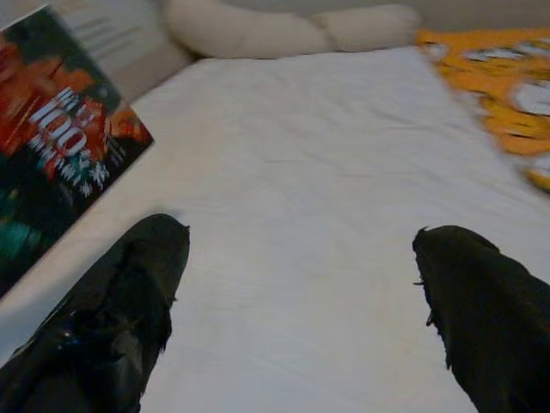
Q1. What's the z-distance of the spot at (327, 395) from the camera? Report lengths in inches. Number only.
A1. 9.9

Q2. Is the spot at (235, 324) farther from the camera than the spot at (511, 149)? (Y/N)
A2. N

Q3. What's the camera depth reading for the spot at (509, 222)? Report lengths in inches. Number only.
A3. 14.8

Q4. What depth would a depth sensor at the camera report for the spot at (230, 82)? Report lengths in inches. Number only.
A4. 34.4

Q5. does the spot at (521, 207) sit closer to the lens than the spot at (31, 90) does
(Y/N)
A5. N

